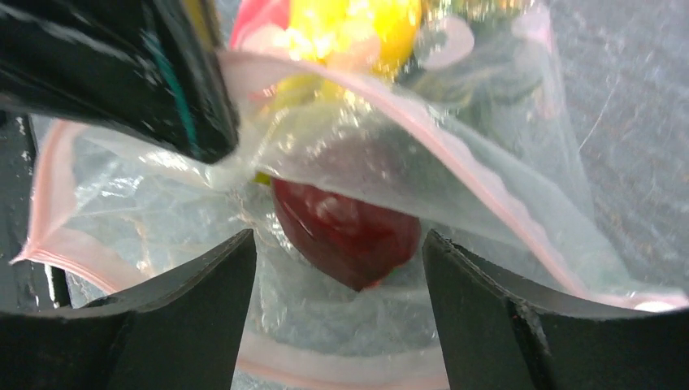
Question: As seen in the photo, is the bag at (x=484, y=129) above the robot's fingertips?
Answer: yes

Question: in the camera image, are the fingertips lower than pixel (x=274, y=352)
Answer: no

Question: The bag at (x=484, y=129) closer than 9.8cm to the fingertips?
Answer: no

